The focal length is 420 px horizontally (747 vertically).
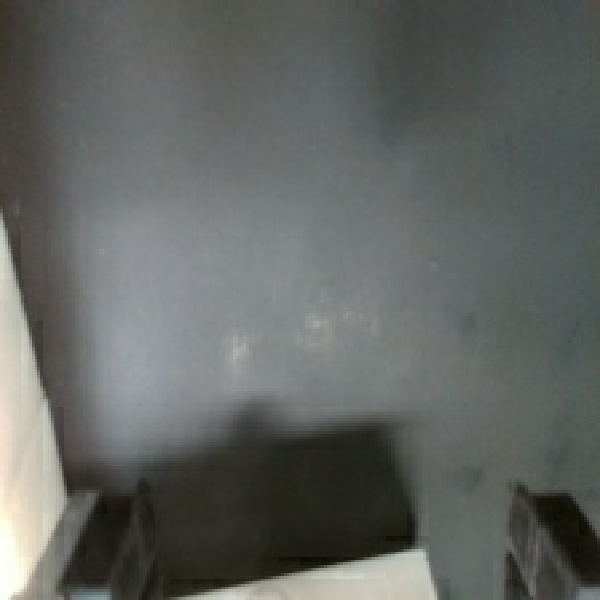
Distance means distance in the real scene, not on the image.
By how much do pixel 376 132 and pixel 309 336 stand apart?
0.121ft

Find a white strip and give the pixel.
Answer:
[349, 579]

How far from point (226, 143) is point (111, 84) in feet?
0.084

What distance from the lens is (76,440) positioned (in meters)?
0.120

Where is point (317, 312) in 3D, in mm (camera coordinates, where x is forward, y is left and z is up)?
(118, -4, -3)

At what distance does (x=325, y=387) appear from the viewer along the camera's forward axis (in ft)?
0.413

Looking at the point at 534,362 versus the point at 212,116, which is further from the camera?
the point at 534,362

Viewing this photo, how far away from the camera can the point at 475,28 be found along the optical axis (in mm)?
100

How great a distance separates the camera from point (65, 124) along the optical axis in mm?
94

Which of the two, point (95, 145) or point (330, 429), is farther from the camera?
point (330, 429)

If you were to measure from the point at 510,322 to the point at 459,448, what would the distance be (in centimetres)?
2.9

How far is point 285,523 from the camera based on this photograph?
0.141 metres

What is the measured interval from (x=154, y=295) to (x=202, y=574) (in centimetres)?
6.2

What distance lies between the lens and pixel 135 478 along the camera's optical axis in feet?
0.415

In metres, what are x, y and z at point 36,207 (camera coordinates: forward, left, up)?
(0.099, 0.062, 0.011)

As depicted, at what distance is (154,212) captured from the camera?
4.06 inches

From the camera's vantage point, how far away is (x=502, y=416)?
13.9 cm
